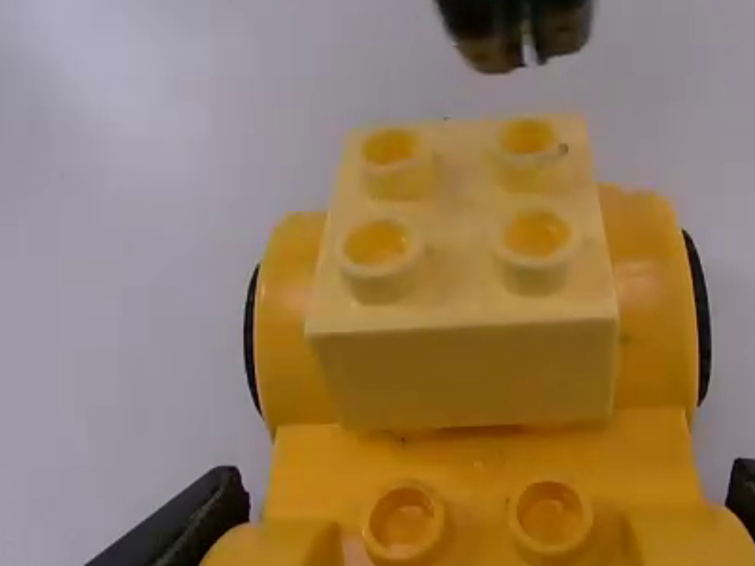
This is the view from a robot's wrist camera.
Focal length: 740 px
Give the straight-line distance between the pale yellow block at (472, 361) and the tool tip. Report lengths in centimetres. Approximately 2.5 cm.
